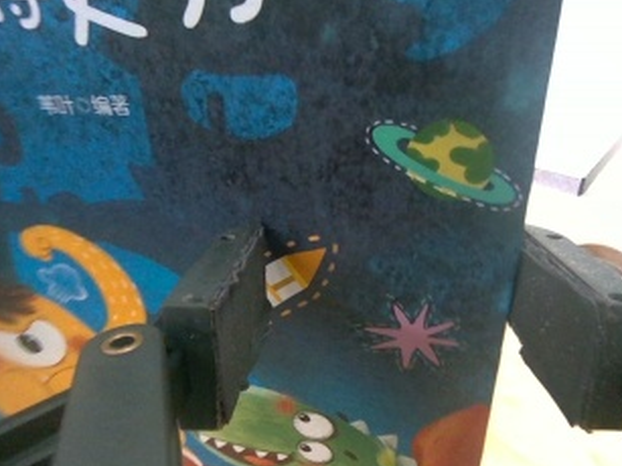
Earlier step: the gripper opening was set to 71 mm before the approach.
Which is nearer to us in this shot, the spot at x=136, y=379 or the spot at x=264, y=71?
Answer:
the spot at x=136, y=379
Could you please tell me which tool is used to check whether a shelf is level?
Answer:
A spirit level
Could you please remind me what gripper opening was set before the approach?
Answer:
71 mm
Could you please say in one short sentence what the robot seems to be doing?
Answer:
The gripper seems to be picking up or handling an illustrated children's book.
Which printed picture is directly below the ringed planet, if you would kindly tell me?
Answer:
A pink star
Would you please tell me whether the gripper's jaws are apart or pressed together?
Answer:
Apart
